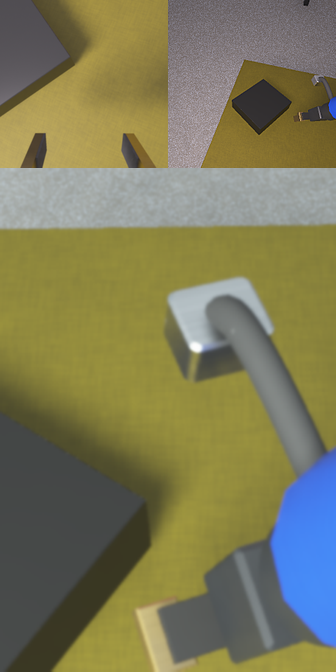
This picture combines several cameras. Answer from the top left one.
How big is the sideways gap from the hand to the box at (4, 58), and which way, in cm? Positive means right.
-10.2
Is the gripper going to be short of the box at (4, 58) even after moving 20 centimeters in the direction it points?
Nope.
